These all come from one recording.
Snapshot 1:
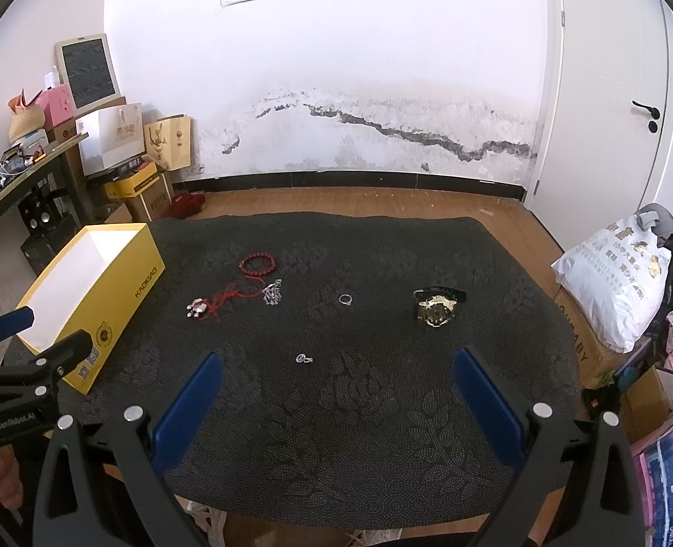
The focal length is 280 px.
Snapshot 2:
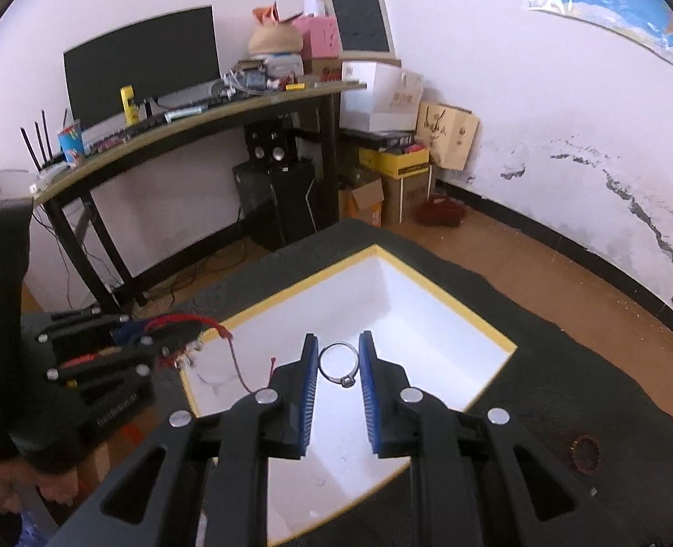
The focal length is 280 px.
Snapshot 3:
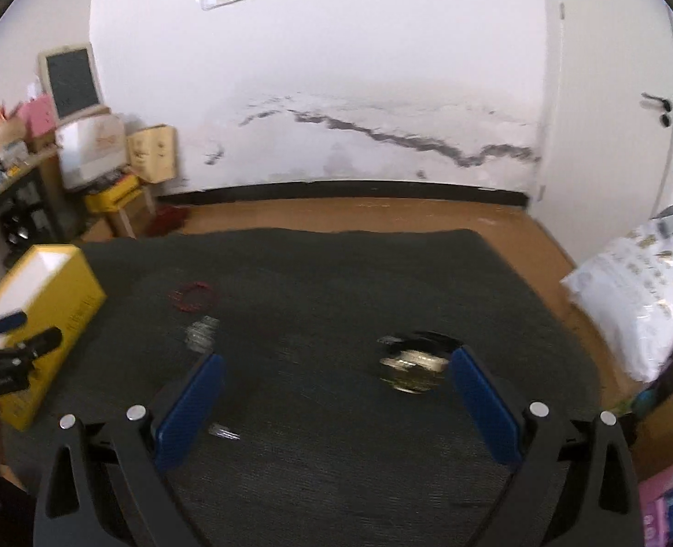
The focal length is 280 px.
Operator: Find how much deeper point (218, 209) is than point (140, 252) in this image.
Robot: Depth difference is 113.0 centimetres.
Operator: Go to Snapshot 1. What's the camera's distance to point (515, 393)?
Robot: Estimated at 7.3 centimetres.
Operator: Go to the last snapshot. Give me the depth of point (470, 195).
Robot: 154.0 centimetres.
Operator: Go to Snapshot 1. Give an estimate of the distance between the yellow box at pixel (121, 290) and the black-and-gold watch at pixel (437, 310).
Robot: They're about 49.3 centimetres apart.
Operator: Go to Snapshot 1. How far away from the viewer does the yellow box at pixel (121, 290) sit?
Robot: Somewhere near 36.9 centimetres.
